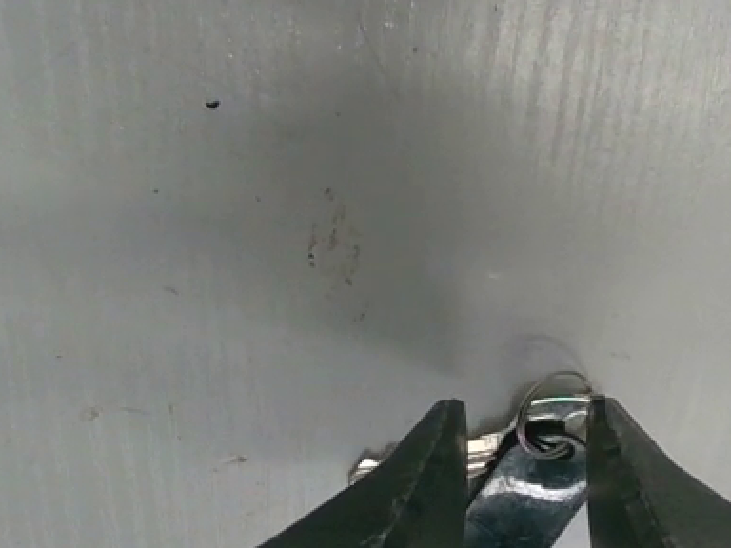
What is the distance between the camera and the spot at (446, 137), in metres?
0.145 metres
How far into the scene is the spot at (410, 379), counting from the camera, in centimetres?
16.0 centimetres
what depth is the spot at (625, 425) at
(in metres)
0.120 metres
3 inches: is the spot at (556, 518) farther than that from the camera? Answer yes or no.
Yes
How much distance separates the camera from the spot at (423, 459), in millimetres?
109 millimetres
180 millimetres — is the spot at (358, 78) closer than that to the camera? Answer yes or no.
Yes
